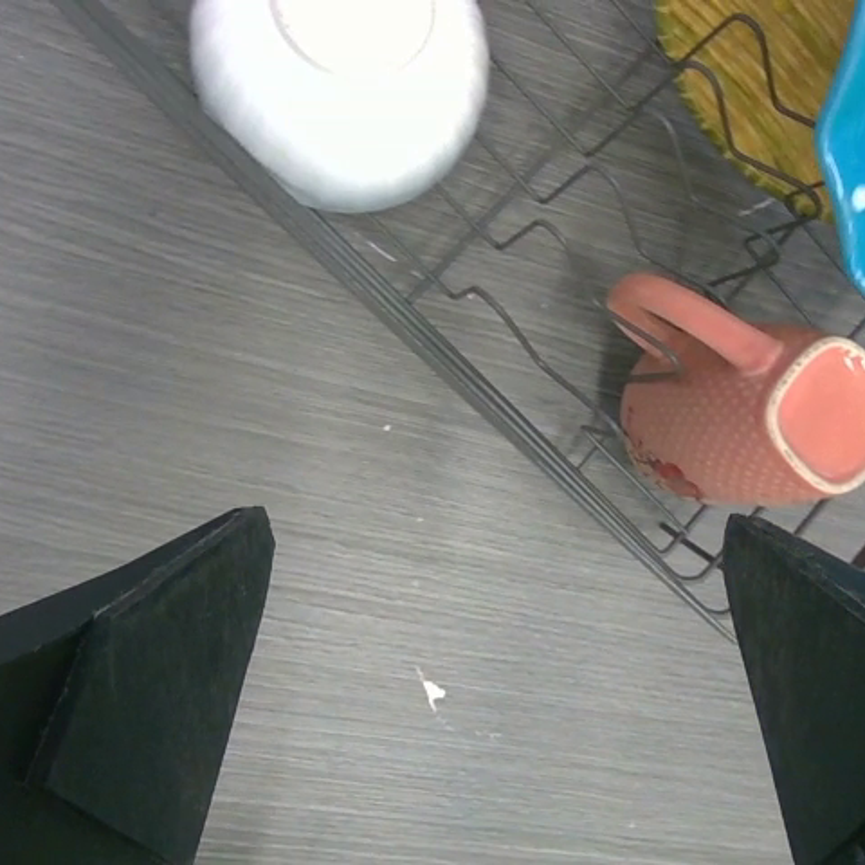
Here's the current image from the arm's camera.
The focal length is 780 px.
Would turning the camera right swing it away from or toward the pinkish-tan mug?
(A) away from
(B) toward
B

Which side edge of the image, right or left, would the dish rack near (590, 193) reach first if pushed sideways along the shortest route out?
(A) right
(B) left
A

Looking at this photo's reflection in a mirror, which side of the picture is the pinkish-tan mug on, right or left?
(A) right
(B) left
B

